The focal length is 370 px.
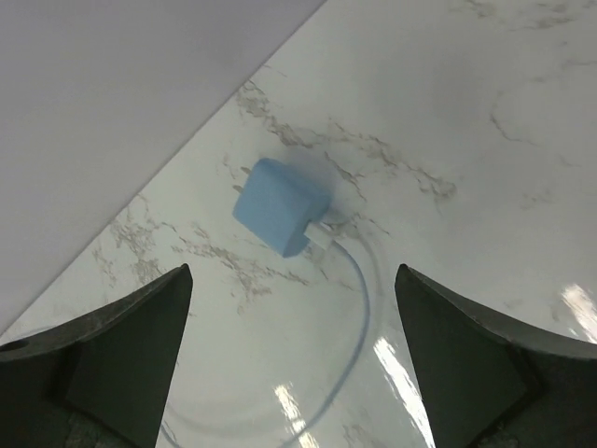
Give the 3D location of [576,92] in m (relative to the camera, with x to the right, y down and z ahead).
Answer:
(0.121, -0.057, 0.156)

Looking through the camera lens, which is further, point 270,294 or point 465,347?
point 270,294

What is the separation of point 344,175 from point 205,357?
0.557 feet

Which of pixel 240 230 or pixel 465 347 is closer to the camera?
pixel 465 347

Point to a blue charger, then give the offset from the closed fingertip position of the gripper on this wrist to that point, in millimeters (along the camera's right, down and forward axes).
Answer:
(278, 217), offset (-8, -24, 50)

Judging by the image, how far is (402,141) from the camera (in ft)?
0.633

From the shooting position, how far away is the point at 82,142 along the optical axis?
0.219 meters

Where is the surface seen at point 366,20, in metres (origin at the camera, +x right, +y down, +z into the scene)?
(0.038, -0.112, 0.199)

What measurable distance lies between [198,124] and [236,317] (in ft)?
0.454

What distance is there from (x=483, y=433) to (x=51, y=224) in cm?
31.1

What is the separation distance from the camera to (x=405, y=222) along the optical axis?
0.637ft

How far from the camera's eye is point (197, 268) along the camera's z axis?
270mm

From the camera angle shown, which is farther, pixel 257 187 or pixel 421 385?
pixel 257 187

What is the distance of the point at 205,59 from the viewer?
208 millimetres

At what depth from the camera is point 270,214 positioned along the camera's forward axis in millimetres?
201

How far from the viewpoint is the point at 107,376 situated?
0.278 feet

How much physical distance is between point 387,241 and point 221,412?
0.178m

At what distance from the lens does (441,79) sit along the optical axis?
182mm
